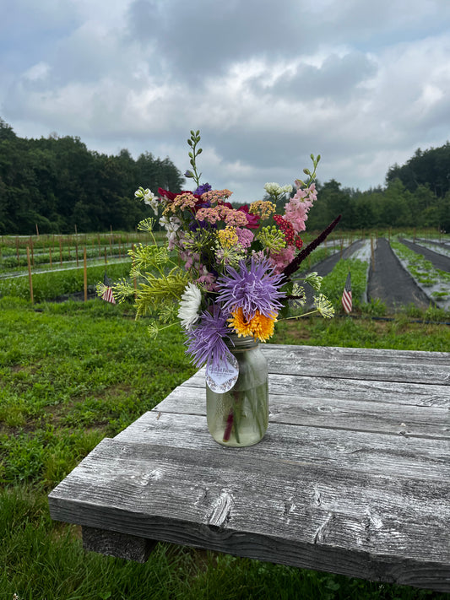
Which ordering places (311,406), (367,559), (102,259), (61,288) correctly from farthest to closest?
(102,259) → (61,288) → (311,406) → (367,559)

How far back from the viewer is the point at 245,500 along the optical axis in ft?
2.91

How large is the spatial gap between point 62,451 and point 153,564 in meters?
1.11

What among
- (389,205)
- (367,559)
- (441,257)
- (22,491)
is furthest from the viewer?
(389,205)

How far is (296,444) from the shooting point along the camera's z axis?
43.7 inches

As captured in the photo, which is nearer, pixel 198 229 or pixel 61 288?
pixel 198 229

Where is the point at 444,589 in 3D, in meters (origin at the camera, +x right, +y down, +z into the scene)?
(0.41, 0.54, 0.74)

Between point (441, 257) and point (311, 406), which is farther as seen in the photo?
point (441, 257)

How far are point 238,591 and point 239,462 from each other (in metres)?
0.79

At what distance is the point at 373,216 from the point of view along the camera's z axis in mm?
52094

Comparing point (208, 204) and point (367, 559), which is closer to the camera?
point (367, 559)

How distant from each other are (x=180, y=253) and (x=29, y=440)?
2.23 meters

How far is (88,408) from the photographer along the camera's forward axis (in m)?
3.07

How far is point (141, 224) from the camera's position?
1.10 m

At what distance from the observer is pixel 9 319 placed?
5.74 metres

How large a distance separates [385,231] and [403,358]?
47649 mm

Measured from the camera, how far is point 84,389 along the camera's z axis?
3.44m

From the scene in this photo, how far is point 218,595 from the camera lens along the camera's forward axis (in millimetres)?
1441

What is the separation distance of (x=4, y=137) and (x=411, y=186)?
71691 millimetres

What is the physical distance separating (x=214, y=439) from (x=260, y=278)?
1.64 feet

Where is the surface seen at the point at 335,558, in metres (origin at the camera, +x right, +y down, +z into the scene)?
(0.21, 0.50, 0.77)

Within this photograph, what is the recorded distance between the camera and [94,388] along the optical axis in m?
3.45

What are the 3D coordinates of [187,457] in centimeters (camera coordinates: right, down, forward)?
(-10, 42, 106)
